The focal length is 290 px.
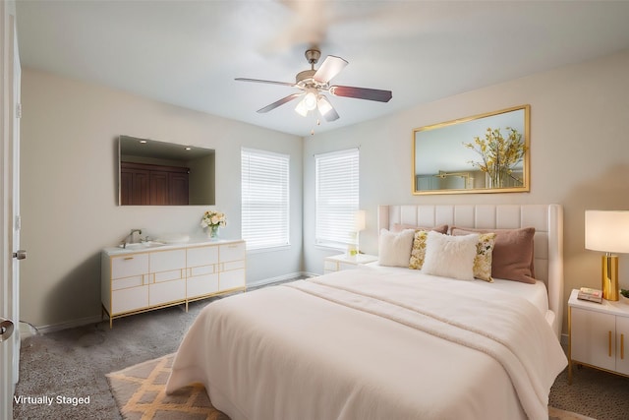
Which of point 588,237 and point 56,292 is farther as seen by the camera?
point 56,292

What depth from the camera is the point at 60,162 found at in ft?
9.59

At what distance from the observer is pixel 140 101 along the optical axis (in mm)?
3402

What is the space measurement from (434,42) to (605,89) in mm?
1545

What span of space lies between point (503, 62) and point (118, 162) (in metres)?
3.98

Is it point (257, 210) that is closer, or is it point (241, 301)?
point (241, 301)

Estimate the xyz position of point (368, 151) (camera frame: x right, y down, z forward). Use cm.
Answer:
(77, -83, 421)

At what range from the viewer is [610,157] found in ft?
7.95

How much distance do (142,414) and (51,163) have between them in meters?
2.54

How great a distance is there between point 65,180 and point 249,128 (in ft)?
7.61

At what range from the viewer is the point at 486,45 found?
229 centimetres

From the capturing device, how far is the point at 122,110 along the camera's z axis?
3281mm

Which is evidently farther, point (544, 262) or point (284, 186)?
point (284, 186)

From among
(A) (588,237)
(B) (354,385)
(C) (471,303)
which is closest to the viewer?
(B) (354,385)

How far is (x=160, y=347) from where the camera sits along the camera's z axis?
8.59 feet

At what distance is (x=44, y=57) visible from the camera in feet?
8.28

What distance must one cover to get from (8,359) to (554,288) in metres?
3.59

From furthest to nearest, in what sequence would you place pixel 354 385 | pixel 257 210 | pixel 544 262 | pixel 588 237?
1. pixel 257 210
2. pixel 544 262
3. pixel 588 237
4. pixel 354 385

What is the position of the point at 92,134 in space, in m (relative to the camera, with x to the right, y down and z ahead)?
(-2.36, -0.81, 3.12)

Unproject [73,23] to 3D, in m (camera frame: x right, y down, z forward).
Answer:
(-1.70, -1.31, 2.06)

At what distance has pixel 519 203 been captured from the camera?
2.90 metres

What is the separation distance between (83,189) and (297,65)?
255 centimetres

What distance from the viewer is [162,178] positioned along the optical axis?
3.64m
